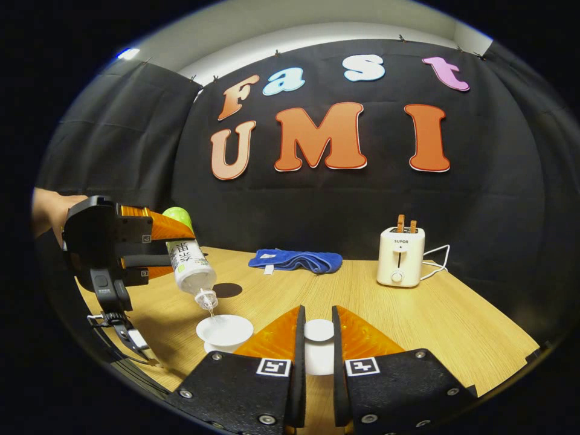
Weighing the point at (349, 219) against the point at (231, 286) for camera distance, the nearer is the point at (231, 286).
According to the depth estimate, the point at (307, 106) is 67.6 centimetres from the camera.
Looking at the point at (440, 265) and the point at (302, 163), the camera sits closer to the point at (440, 265).
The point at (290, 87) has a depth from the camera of 70.8 centimetres.
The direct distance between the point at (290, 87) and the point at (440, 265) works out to 104.2 centimetres.
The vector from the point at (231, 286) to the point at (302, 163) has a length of 54.3 centimetres.
